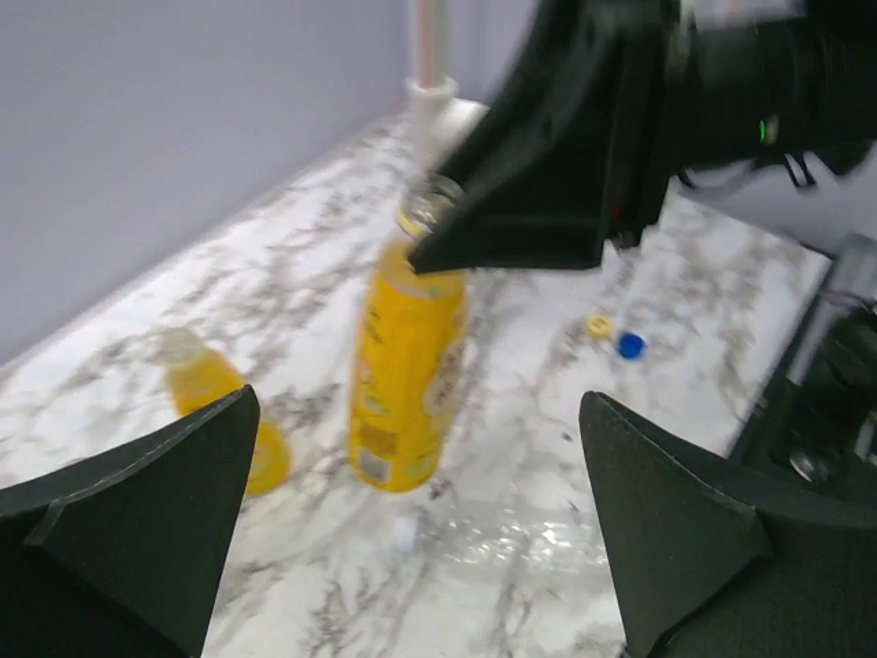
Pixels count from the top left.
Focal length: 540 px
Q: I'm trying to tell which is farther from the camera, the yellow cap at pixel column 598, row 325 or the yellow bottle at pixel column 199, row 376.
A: the yellow cap
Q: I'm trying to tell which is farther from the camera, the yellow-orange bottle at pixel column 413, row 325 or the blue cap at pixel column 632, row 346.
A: the blue cap
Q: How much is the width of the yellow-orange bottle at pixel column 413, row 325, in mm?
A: 57 mm
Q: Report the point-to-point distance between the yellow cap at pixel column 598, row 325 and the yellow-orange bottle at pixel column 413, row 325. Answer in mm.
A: 447 mm
